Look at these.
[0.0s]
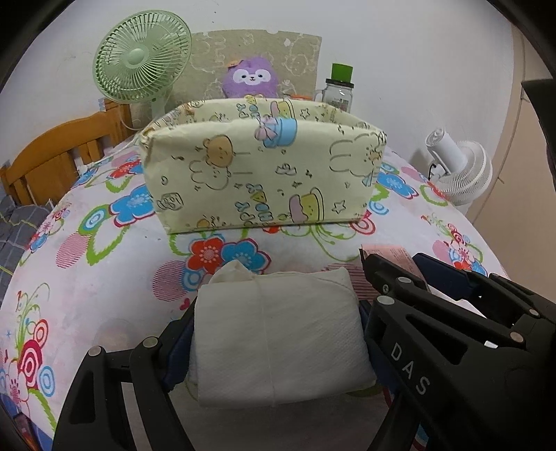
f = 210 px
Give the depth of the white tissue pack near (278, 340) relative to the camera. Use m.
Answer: Roughly 0.081 meters from the viewpoint.
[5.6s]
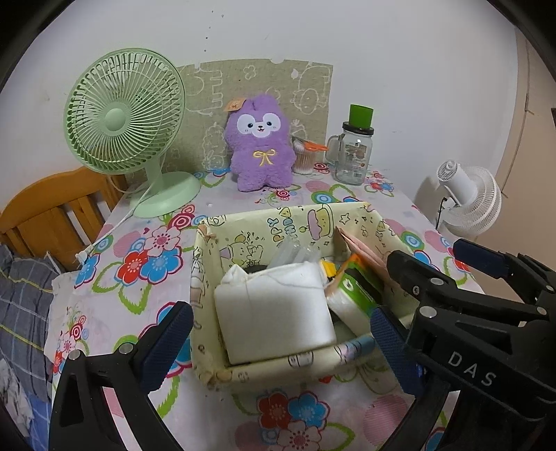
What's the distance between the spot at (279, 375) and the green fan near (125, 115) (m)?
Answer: Just about 0.349 meters.
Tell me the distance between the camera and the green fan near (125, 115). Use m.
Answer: 0.200 meters from the camera.
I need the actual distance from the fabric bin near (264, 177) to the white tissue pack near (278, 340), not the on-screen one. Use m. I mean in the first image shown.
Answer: Just about 0.114 meters.
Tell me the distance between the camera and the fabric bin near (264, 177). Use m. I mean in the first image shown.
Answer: Around 0.152 meters.
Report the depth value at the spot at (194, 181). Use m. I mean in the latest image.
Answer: I'd estimate 0.437 meters.
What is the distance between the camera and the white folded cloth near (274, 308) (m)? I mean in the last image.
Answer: About 0.152 meters.
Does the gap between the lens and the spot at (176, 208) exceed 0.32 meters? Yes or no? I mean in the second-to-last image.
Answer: no
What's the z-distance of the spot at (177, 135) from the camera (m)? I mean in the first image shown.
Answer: Close to 0.114 meters.
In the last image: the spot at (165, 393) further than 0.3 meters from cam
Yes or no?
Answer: no
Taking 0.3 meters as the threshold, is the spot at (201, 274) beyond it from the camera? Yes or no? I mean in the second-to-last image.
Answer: no
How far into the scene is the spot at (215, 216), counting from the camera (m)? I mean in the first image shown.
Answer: Roughly 0.174 meters.
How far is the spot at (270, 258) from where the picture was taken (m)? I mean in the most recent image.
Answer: I'd estimate 0.250 meters.
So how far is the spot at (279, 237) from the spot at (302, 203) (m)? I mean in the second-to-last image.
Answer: Approximately 0.036 meters.
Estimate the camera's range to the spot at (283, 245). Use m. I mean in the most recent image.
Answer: Somewhere near 0.240 meters.
